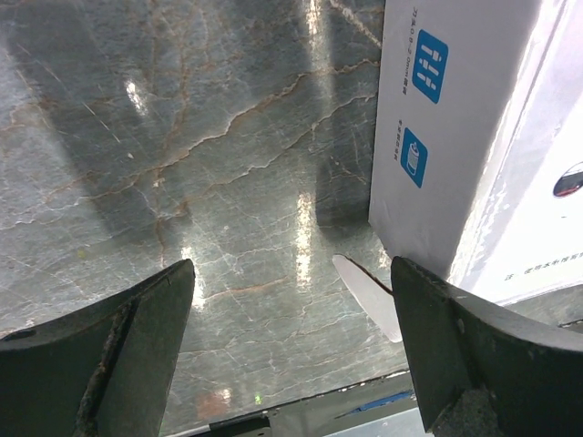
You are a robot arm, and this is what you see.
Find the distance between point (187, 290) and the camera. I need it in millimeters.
138
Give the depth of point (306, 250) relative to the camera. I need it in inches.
7.3
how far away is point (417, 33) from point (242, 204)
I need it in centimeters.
9.1
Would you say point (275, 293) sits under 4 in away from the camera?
no
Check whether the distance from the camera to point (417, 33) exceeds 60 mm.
yes
